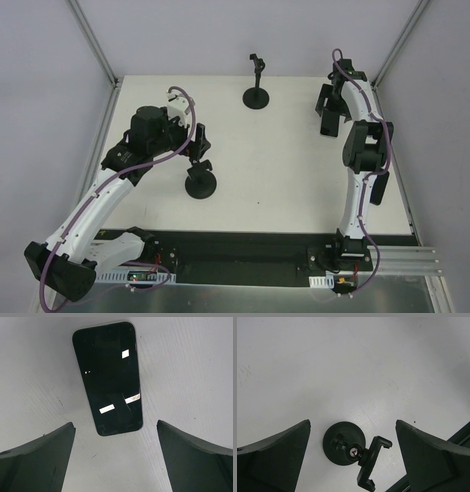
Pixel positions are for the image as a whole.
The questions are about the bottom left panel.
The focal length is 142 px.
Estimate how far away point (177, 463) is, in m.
0.10
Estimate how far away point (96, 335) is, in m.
0.16
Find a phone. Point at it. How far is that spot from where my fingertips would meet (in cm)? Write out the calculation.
Where the fingertips would meet: pixel (115, 423), depth ≈ 14.9 cm
Phone: pixel (107, 377), depth ≈ 17.8 cm
Ahead = object depth - fingertip depth = 17.8 - 14.9 = 2.9 cm
Right of the fingertips ≈ -1.0 cm
Down from the fingertips ≈ -5.4 cm
Distance = sqrt(ahead^2 + right^2 + down^2) = sqrt(2.9^2 + (-1.0)^2 + (-5.4)^2) = 6.2 cm
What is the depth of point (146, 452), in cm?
24.5
